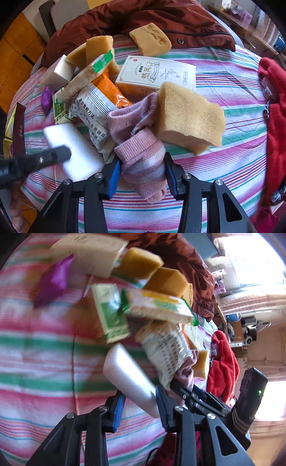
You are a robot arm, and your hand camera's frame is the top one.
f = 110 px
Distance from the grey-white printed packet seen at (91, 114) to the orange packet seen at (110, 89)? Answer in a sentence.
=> The distance separating the orange packet seen at (110, 89) and the grey-white printed packet seen at (91, 114) is roughly 3.5 cm.
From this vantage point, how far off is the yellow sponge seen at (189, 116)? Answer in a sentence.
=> The yellow sponge seen at (189, 116) is at a depth of 7.8 cm.
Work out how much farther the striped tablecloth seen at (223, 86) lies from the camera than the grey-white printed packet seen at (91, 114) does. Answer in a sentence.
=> Seen from the camera, the striped tablecloth seen at (223, 86) lies further off than the grey-white printed packet seen at (91, 114) by about 3.9 cm.
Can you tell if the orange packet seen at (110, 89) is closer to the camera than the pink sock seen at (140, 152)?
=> Nope
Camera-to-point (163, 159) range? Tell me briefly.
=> The camera sees point (163, 159) at a depth of 9.8 cm.
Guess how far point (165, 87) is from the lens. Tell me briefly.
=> The distance from the camera to point (165, 87) is 8.0 cm.
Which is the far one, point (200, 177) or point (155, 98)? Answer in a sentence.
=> Of point (200, 177) and point (155, 98), the more remote from the camera is point (200, 177).
